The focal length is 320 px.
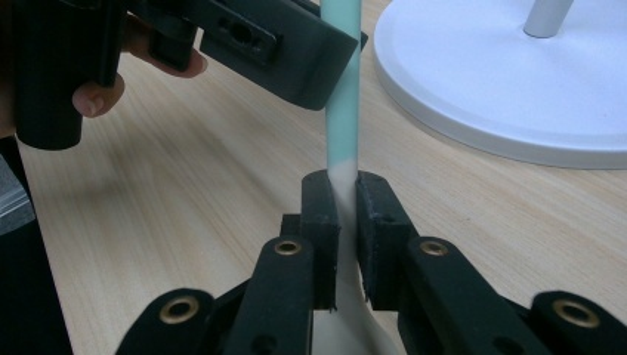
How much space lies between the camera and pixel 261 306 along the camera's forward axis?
0.052m

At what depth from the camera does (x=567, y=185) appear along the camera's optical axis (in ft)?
0.484

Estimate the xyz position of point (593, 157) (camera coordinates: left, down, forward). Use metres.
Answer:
(-0.128, -0.009, 0.145)

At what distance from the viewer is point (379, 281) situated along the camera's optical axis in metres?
0.074

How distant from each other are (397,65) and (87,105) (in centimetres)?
16.9

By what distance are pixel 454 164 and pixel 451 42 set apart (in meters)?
0.097

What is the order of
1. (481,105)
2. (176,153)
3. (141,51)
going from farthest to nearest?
(176,153) > (481,105) > (141,51)

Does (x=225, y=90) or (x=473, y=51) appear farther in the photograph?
(x=225, y=90)

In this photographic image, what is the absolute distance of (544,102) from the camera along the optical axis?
16.6 cm

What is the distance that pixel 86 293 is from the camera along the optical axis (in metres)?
0.148

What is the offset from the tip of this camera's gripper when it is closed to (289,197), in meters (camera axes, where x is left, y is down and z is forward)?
(0.021, 0.004, 0.053)

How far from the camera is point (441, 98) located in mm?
179

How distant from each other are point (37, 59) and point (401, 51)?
0.192 metres

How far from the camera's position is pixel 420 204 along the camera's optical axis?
15.2cm

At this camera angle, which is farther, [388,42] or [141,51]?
[388,42]

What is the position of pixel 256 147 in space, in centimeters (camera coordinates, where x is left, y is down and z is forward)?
(3.3, -1.8, 19.1)

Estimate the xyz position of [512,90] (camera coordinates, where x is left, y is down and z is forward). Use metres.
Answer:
(-0.110, -0.047, 0.175)

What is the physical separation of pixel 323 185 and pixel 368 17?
0.740ft

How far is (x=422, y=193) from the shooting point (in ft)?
0.511

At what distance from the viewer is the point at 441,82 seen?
0.188 m

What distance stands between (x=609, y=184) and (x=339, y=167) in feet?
0.453

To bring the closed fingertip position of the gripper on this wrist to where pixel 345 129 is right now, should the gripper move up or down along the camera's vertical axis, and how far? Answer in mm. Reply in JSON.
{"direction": "up", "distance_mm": 19}

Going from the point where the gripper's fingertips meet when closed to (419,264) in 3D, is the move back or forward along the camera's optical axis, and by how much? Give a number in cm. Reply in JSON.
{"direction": "back", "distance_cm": 4.9}

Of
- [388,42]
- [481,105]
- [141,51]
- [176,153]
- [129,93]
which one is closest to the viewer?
[141,51]

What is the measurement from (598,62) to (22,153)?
36.5 centimetres

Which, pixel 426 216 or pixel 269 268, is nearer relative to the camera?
pixel 269 268

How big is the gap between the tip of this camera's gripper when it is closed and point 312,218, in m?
0.040
